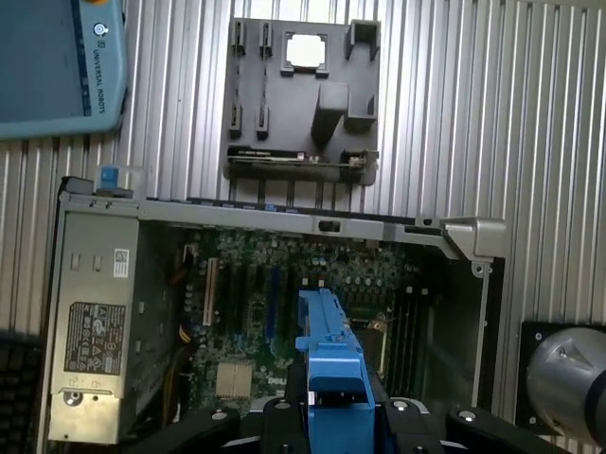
Input: In this picture, how far from the camera is point (359, 271), in centimeters? Reply in plain English.
Output: The depth is 49.5 cm.
Input: If I'm looking through this camera, how far away is point (512, 122), in centimeters? Reply in plain English.
Output: 52.0 cm from the camera.
Input: For point (133, 314) and point (408, 35), which is farther from the camera? Reply in plain English.
Output: Point (408, 35) is more distant.
Input: What distance separates point (61, 167) from the camera, in centimeters? Reply in plain English.
Output: 49.9 cm, roughly.
Input: Say the depth of point (475, 87). I need it in centimeters. Reply in plain English.
Output: Roughly 51.8 cm.
Input: Would you say point (582, 308) sits under 80 cm away from the camera? Write 1 for yes and 0 for no.
Output: 1
Input: How distant is point (359, 271) from point (408, 35), in centimeters? Reply in plain English.
Output: Looks like 33.6 cm.
